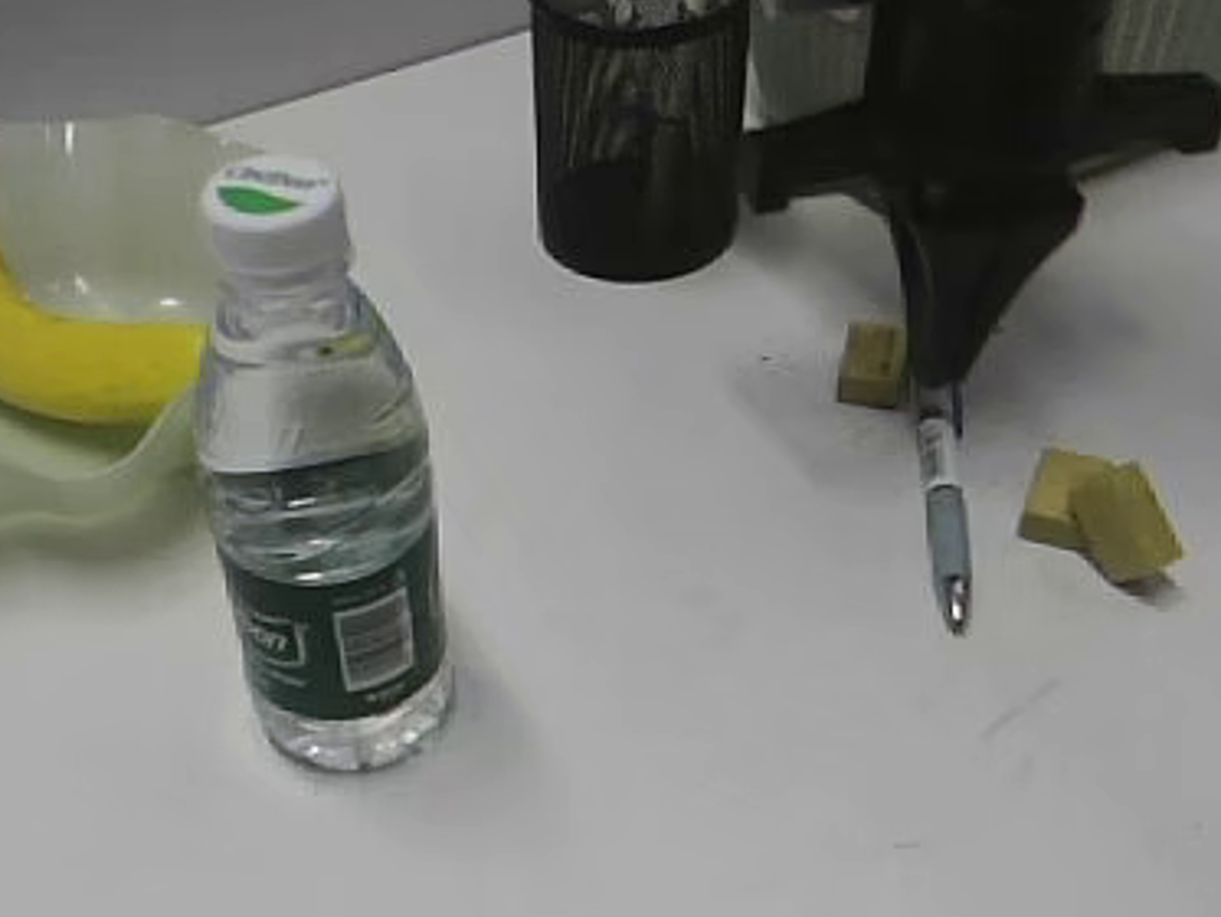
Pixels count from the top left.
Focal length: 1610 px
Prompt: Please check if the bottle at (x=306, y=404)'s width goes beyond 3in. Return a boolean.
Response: false

